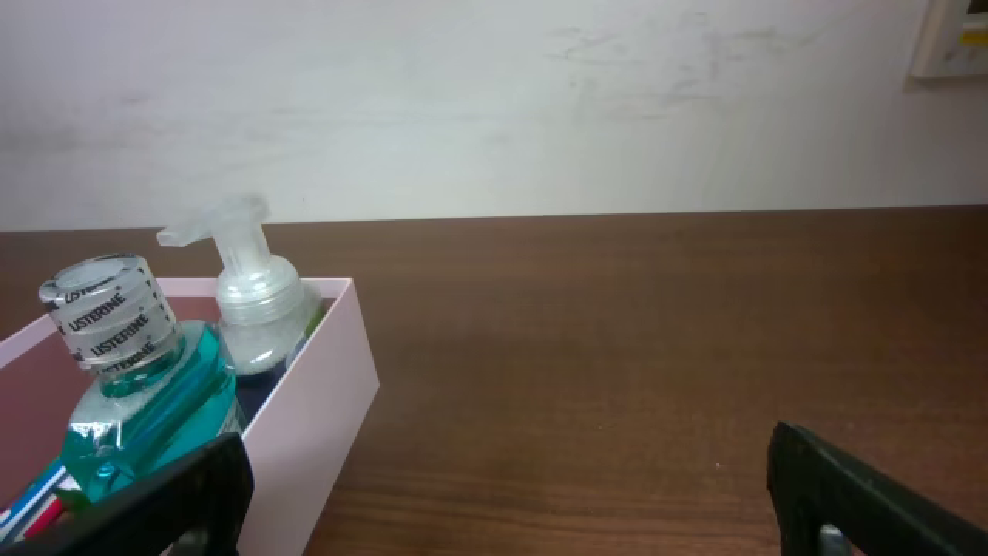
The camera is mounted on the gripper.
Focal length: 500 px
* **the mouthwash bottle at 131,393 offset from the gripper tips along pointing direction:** 68 mm
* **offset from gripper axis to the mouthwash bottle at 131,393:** 125 mm to the left, then 38 mm down
